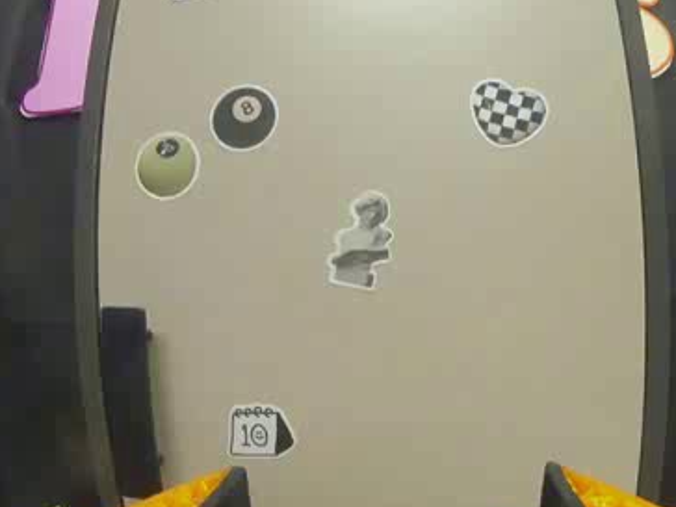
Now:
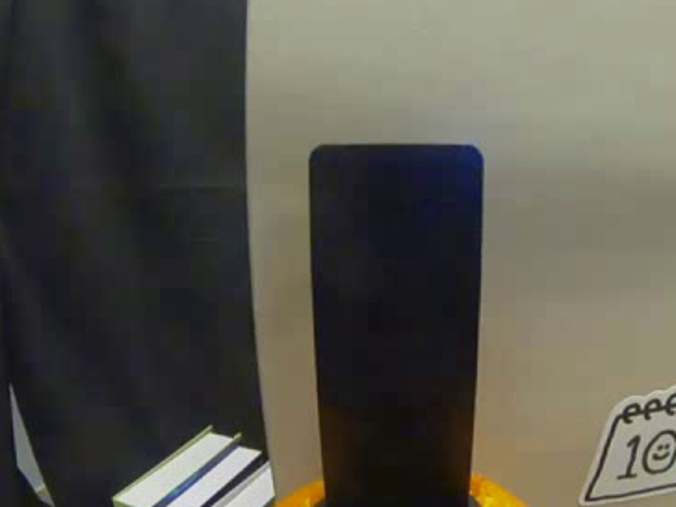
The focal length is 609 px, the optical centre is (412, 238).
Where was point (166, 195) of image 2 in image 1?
[25, 327]
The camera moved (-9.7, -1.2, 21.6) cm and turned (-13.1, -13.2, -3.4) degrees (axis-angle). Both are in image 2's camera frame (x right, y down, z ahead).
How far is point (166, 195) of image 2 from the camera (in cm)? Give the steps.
In image 1: (25, 327)
Lens distortion: too large to triangulate
Estimated depth ≈ 56.5 cm
